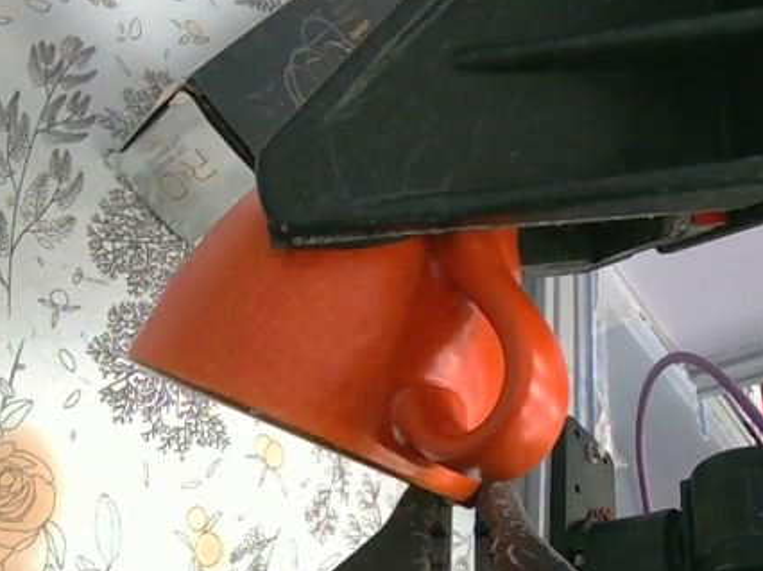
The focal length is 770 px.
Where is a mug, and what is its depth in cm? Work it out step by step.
Position in the image: (380, 346)
Opposite edges: (199, 245), (569, 401)
Size in the image = sqrt((569 - 199)^2 + (401 - 245)^2) = 402 px
Physical size: about 6.2 cm
Distance from the camera = focal length * physical size / size in the image = 770 * 6.2 / 402 = 11.9 cm
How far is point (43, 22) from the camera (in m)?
0.260
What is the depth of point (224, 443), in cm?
27.5
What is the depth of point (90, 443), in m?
0.232
